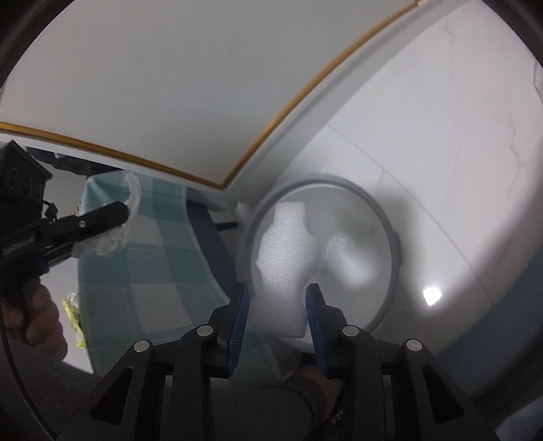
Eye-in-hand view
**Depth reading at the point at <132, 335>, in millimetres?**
approx. 186 mm

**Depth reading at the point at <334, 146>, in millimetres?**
approx. 456 mm

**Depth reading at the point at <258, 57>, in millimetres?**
approx. 288 mm

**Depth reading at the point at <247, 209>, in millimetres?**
approx. 587 mm

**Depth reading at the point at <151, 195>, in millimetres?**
approx. 391 mm

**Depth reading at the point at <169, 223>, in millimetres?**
approx. 379 mm

